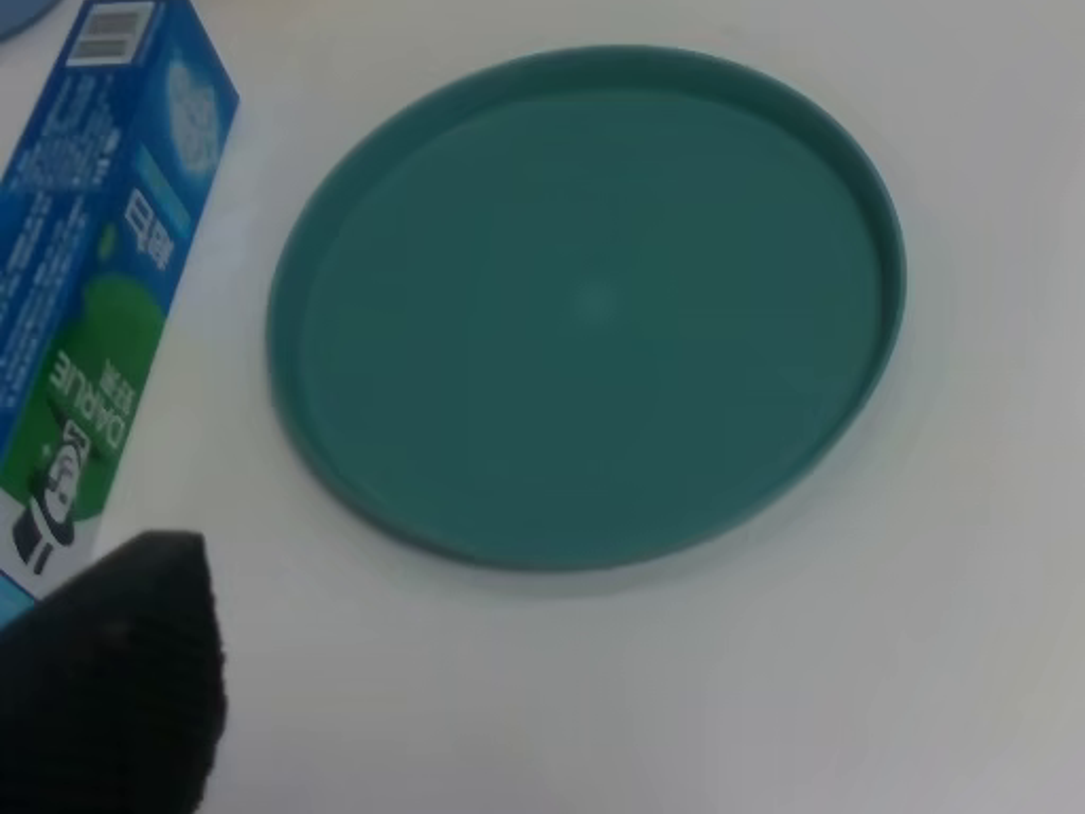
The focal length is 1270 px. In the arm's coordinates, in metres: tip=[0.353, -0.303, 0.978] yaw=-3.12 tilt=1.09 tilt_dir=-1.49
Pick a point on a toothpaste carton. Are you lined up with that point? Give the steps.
Toothpaste carton: pixel (96, 242)
Spot straight below the gripper: below the image
Offset right in the image ~ -0.222 m
Offset up in the image ~ 0.245 m
Image right, in the arm's axes = (cos(yaw), sin(yaw)) = (cos(-3.12), sin(-3.12)) = (-1.000, -0.022)
Image up, in the arm's axes = (-sin(yaw), cos(yaw)) = (0.022, -1.000)
Move = offset right * image right + offset up * image up = -0.222 * (-1.000, -0.022) + 0.245 * (0.022, -1.000) = (0.227, -0.240) m
Target = tip + move = (0.353, -0.303) + (0.227, -0.240) = (0.580, -0.543) m
Distance to move = sqrt(0.227**2 + (-0.240)**2) = 0.330 m
Lined up (within 0.02 m)? 0.330 >= 0.02, so no
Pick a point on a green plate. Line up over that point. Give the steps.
Green plate: pixel (588, 308)
Spot straight below the gripper: below the image
Offset right in the image ~ -0.063 m
Offset up in the image ~ 0.245 m
Image right, in the arm's axes = (cos(yaw), sin(yaw)) = (cos(-3.12), sin(-3.12)) = (-1.000, -0.022)
Image up, in the arm's axes = (-sin(yaw), cos(yaw)) = (0.022, -1.000)
Move = offset right * image right + offset up * image up = -0.063 * (-1.000, -0.022) + 0.245 * (0.022, -1.000) = (0.068, -0.244) m
Target = tip + move = (0.353, -0.303) + (0.068, -0.244) = (0.421, -0.547) m
Distance to move = sqrt(0.068**2 + (-0.244)**2) = 0.253 m
Lined up to begin with (within 0.02 m)? 0.253 >= 0.02, so no
